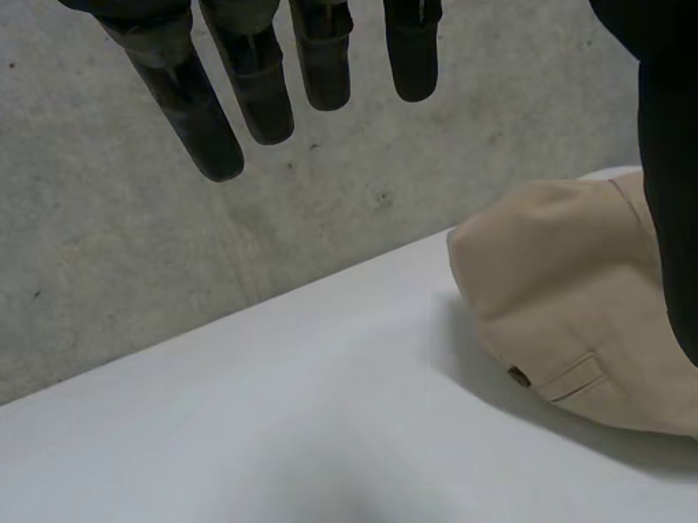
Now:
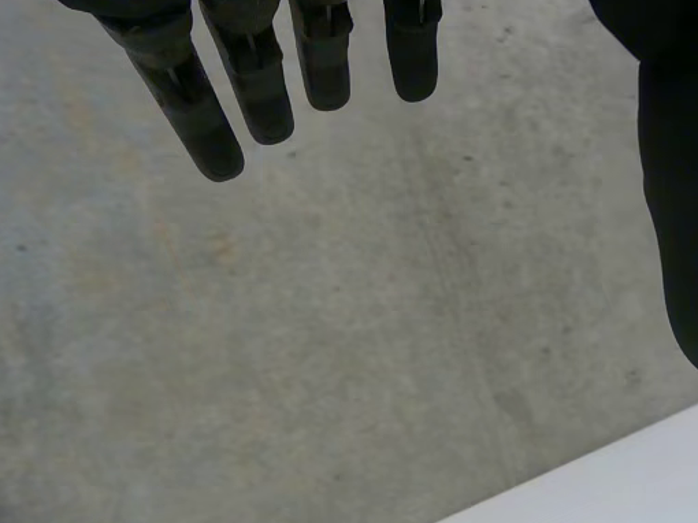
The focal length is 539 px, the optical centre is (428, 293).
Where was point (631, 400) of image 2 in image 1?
[381, 223]
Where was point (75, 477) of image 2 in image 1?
out of view
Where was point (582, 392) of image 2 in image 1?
[330, 212]
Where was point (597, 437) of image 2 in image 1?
[345, 258]
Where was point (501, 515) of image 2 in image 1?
[232, 328]
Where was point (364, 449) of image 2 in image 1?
[71, 263]
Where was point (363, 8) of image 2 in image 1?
out of view
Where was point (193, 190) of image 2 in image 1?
out of view
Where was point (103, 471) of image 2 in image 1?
out of view
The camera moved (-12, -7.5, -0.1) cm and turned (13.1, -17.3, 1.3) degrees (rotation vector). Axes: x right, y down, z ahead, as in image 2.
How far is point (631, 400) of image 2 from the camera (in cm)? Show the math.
In image 1: (381, 223)
Lens distortion: small
Corrected for the turn = (381, 223) rotated by (-13.1, 17.3, -1.3) degrees = (546, 347)
Shift in x = 546 - 631 = -85 px
Pixels from centre = 546 - 428 = 118 px
Depth = (focal length × move right - pixels from centre × move ahead) / shift = (539 × (-12) - 118 × (-0.1)) / (-85) = (-6468 - (-11.8)) / (-85) = -6456.2 / (-85) = 76.0 cm
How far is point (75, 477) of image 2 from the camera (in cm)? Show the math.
In image 1: out of view, so can't triangulate
Estimated depth ≈ 58.6 cm
